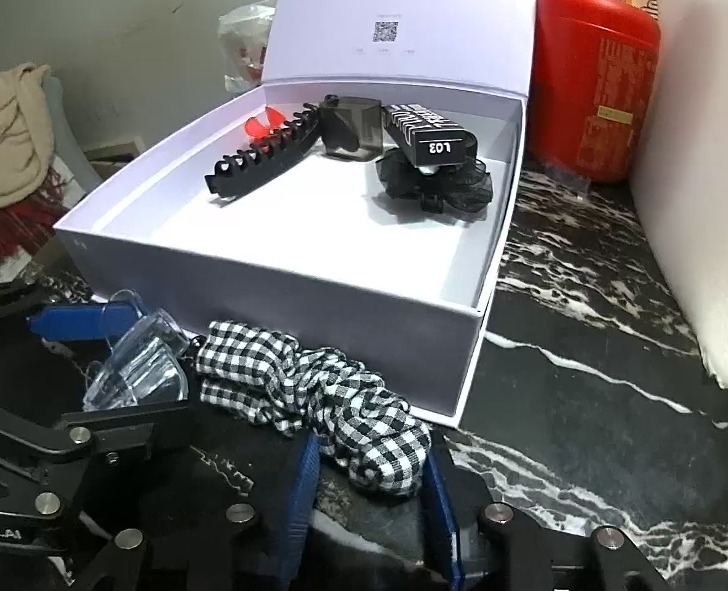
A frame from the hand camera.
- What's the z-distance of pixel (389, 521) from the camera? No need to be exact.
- The camera is 11 centimeters from pixel (389, 521).
